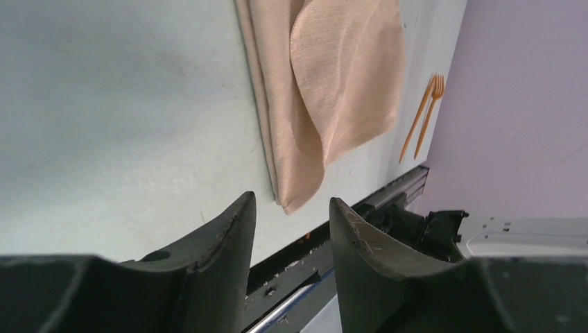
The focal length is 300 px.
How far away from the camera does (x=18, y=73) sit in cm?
11.0

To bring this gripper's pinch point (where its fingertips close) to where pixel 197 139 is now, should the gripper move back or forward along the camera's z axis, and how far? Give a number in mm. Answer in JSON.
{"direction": "forward", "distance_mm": 34}

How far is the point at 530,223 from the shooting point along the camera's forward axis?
15.88 inches

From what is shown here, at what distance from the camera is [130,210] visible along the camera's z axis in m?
0.161

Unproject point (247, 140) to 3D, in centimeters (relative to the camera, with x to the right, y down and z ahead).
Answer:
(-3.5, -2.0, 22.0)

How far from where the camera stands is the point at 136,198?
0.162 metres

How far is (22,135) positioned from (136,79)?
51 mm

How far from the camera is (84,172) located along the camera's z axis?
0.450ft

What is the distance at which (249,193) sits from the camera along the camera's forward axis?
152 millimetres

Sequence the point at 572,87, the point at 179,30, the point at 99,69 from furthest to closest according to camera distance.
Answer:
1. the point at 572,87
2. the point at 179,30
3. the point at 99,69

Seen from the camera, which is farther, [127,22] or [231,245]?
[127,22]

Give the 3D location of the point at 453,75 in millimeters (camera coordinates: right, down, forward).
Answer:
(389, -227, 731)

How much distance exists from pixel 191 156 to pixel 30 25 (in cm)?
9.3

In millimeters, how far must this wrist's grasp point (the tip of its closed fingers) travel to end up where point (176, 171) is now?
76

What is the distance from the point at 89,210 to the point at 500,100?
0.809m

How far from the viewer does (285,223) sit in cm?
29.4

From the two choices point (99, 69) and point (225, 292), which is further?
point (99, 69)

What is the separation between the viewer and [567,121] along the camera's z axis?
2.037 feet

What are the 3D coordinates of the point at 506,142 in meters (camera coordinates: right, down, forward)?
(0.494, -0.059, 0.692)

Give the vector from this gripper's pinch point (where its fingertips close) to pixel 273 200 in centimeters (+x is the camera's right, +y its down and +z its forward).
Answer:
(-1.8, 1.1, 11.9)

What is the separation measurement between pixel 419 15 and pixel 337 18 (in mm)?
258

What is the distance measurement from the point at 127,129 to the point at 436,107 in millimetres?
682

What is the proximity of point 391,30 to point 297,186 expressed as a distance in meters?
0.230

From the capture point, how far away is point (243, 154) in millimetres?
220

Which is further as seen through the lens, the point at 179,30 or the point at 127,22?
the point at 179,30

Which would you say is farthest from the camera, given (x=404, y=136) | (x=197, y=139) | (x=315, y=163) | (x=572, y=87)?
(x=572, y=87)

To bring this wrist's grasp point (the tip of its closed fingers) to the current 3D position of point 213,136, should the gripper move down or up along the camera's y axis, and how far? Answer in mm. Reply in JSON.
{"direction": "up", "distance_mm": 38}
